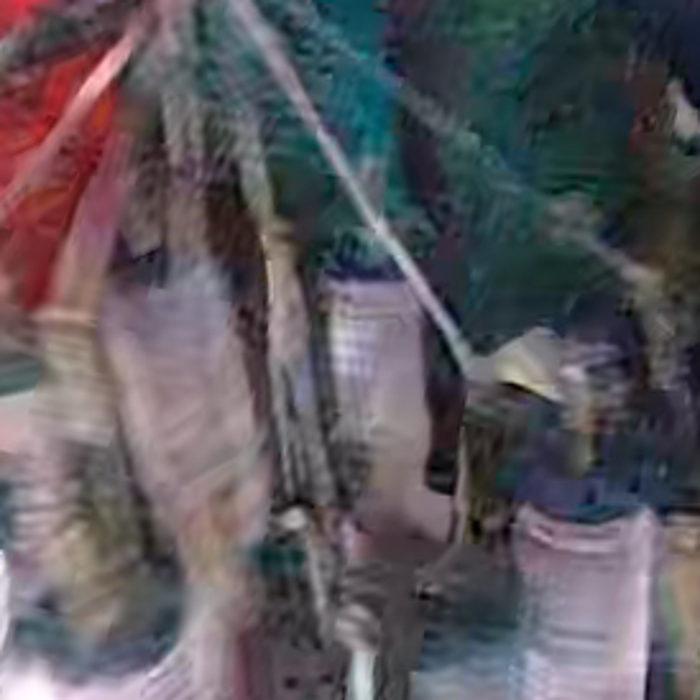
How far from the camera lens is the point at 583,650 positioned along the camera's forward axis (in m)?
0.530

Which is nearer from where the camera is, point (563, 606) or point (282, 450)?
point (563, 606)

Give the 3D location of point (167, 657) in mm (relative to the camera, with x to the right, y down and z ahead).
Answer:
(-47, 79, 458)

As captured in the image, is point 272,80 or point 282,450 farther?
point 282,450

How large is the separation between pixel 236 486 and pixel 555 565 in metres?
0.214

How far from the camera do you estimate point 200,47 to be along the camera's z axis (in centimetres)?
46.6

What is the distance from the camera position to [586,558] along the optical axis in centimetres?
50.6

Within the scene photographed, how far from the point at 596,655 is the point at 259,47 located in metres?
0.210

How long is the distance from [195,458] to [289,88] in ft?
0.762

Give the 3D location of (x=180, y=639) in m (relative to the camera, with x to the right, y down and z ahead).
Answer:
(-0.045, 0.076, 0.467)

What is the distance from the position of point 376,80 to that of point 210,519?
263 mm

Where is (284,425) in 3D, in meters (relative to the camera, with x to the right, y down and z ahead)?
(-0.025, 0.028, 0.668)

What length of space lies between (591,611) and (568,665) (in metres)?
0.022

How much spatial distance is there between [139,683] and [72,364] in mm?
145

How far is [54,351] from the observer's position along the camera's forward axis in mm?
565

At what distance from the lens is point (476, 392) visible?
0.501 meters

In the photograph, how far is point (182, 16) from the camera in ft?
1.493

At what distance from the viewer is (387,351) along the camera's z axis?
1.971 ft

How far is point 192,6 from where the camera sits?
1.487ft

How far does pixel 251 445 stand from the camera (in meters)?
0.675
